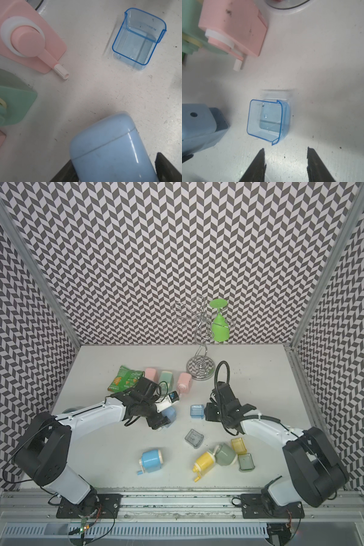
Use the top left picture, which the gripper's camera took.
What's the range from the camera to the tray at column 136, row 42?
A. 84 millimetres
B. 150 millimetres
B
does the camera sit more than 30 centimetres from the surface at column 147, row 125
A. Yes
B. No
B
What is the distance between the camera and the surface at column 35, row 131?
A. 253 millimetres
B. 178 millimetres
B
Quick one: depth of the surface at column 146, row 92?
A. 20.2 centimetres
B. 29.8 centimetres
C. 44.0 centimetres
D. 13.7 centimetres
D
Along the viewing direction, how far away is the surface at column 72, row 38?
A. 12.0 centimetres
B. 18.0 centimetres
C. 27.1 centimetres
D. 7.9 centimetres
B
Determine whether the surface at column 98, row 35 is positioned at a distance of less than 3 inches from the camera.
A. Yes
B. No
B
